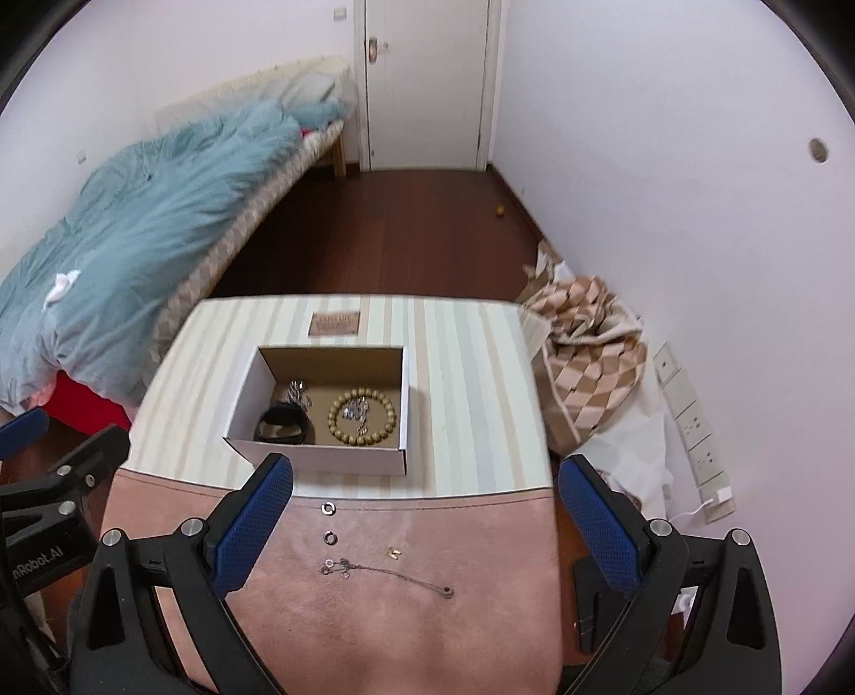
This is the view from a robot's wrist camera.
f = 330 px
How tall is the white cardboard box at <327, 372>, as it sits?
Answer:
0.069 metres
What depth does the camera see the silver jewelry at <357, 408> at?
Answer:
0.375 metres
